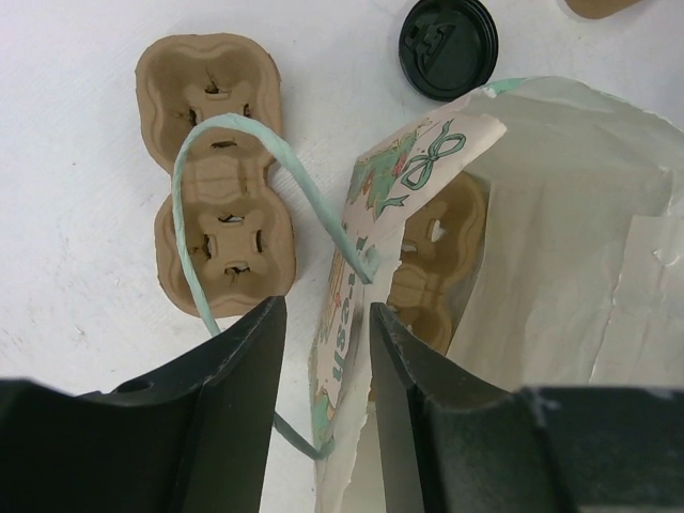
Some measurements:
What distance along the pointing axis separates the jaws from the pulp cup carrier @ [438, 267] in mm? No need to be exact.

Roughly 155 mm.

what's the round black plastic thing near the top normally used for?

it looks like a lid for covering a takeaway drink cup.

Is the pulp cup carrier @ [438, 267] found on the right side of the jaws from the camera's view? Write 1 for yes and 0 for no.

1

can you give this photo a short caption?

robot gripper over an open paper bag

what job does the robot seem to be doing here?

packing cup carriers into a bag

